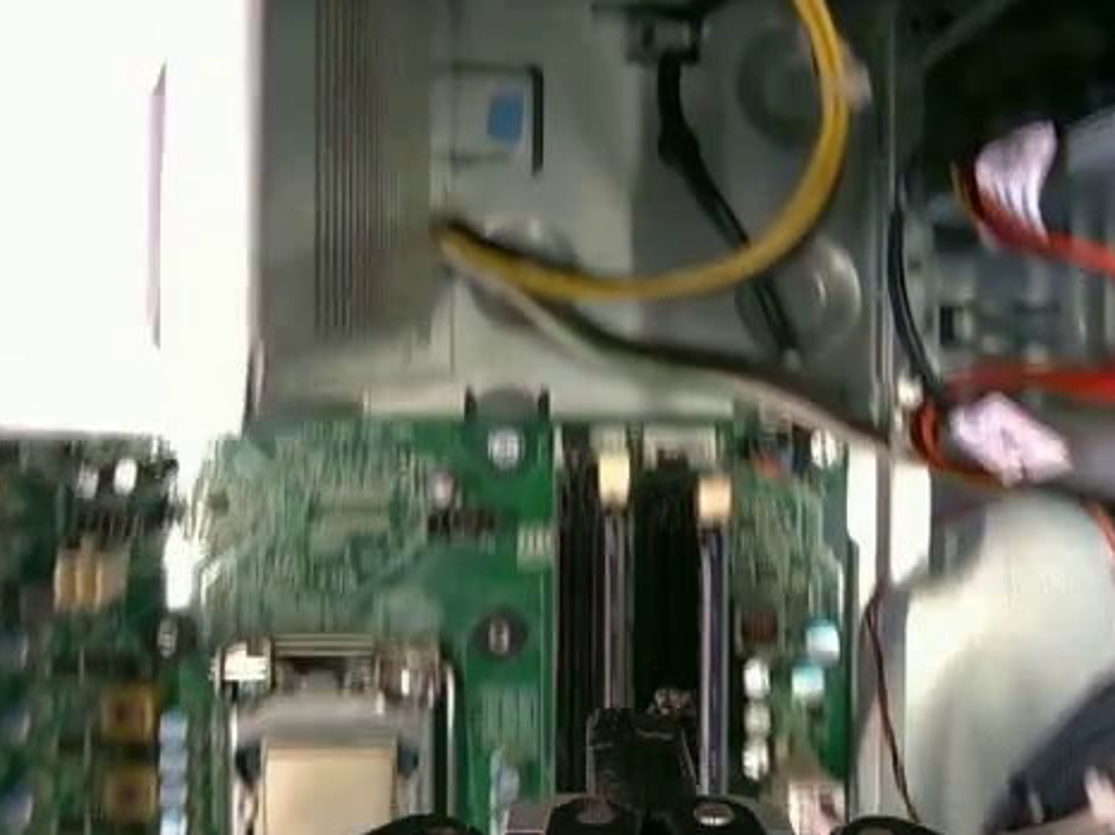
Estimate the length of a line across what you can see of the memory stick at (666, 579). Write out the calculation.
Real size ≈ 5.4 cm
Edges: (666, 455), (666, 687)
Size in the image = 687 - 455 = 232 px
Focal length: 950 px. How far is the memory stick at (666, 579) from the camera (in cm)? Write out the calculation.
Distance from the camera = focal length × real size / size in the image = 950 × 5.4 / 232 = 22.1 cm
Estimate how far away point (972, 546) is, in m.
0.235
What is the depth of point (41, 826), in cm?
21.4
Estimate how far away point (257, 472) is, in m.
0.215
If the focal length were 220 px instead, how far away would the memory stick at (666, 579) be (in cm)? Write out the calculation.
Distance from the camera = focal length × real size / size in the image = 220 × 5.4 / 232 = 5.1 cm
